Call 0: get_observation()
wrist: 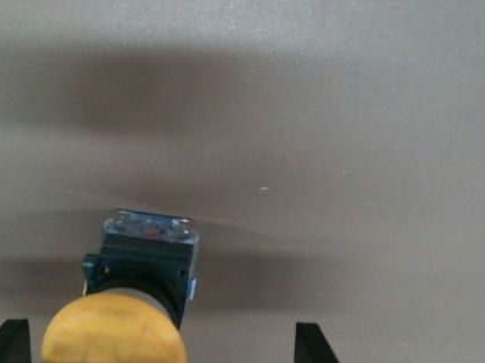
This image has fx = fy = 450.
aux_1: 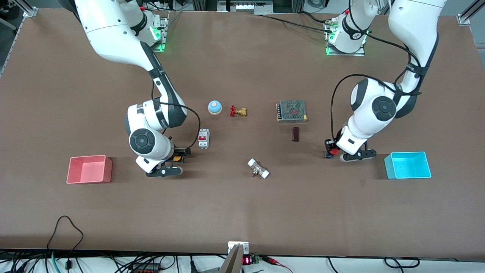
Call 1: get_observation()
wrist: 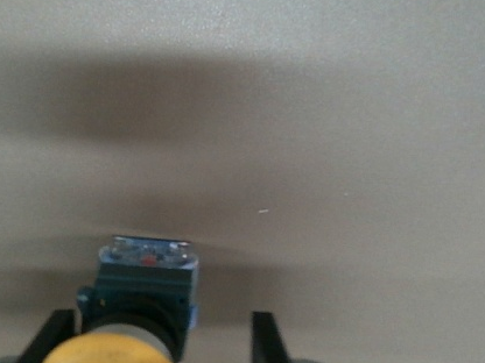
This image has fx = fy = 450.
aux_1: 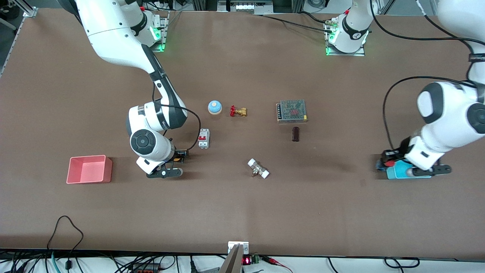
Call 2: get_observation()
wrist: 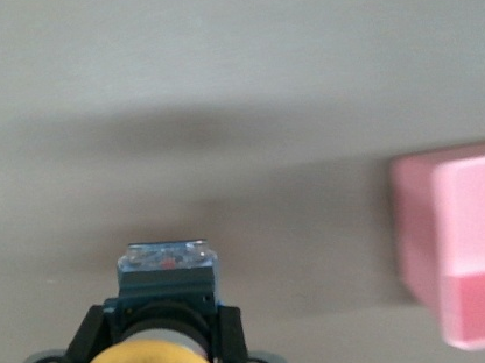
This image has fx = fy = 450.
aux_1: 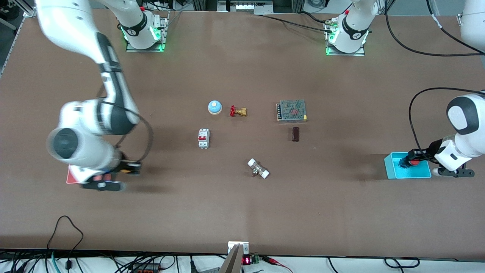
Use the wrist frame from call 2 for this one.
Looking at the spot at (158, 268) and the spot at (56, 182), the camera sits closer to the spot at (158, 268).
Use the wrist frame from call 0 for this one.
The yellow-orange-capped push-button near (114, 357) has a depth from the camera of 11.2 cm.
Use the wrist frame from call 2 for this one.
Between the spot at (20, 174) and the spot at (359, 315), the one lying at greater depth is the spot at (359, 315).
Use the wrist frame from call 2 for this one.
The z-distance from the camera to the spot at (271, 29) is 29.6 cm.
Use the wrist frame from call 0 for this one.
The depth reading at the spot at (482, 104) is 18.9 cm.
